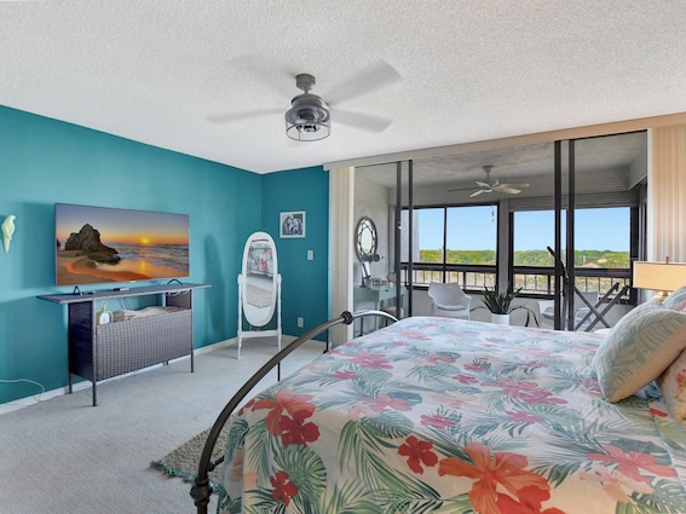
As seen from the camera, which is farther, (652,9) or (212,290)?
(212,290)

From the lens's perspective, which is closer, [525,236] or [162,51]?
[162,51]

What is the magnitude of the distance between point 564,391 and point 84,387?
3.71 m

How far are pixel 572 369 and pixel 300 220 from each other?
3793 mm

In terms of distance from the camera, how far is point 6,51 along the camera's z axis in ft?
6.43

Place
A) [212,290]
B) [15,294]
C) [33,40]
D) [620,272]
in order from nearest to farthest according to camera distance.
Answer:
1. [33,40]
2. [15,294]
3. [620,272]
4. [212,290]

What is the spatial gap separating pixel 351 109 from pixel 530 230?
3.60m

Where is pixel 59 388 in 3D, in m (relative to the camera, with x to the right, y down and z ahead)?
(-2.40, 1.12, 3.04)

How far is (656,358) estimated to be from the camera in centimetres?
117

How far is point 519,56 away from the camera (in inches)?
77.0

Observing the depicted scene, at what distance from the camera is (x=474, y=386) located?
1332 millimetres

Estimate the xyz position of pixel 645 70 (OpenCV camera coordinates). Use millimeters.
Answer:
(1835, -1129, 2085)

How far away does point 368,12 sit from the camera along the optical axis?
1630 millimetres

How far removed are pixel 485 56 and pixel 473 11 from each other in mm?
417

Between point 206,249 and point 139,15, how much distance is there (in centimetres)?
296

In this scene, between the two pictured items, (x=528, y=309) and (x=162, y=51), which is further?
(x=528, y=309)

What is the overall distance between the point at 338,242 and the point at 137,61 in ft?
9.28

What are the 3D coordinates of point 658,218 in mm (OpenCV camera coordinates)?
(2653, -325, 2884)

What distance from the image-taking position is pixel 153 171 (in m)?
3.74

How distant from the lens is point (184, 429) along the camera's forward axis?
2424mm

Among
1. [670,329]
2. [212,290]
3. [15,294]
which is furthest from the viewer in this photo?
[212,290]

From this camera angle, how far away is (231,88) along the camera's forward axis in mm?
2397

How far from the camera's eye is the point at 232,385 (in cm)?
323
